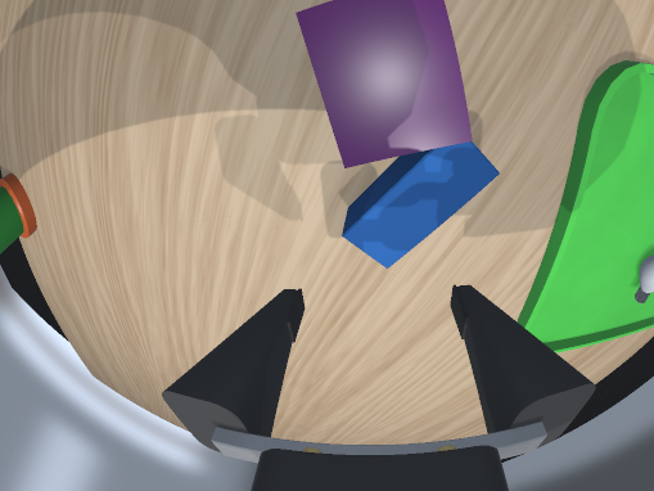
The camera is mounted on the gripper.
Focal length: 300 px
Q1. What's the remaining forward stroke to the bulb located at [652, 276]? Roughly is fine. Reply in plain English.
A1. Only counting the approach direction, the bulb located at [652, 276] is forward of the fingertip plane by 2 centimeters.

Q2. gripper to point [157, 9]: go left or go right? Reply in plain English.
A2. Compared with the jaws, point [157, 9] is off to the left.

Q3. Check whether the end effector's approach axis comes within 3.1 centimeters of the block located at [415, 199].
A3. No.

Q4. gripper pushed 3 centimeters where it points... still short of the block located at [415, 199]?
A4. No.

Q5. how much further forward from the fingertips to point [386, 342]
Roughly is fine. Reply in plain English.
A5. Moving straight along its axis, the tool tip reaches the level of point [386, 342] after 7 centimeters.

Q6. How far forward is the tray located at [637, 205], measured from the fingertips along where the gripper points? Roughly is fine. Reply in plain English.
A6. Along the gripper's pointing direction, the tray located at [637, 205] lies ahead of the fingertips by 4 centimeters.

